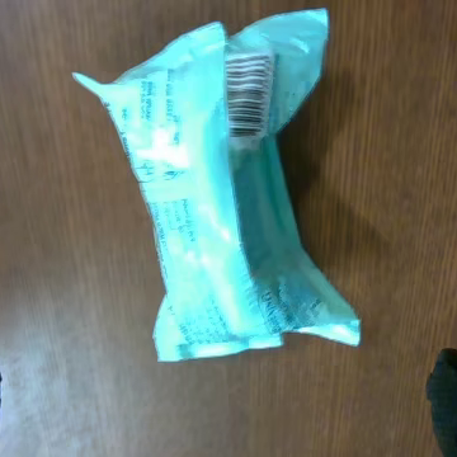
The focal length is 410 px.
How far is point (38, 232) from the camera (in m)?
0.169
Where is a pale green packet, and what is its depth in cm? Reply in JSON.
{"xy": [249, 291], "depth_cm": 13.0}
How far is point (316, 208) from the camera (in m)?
0.172
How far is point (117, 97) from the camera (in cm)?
12.4
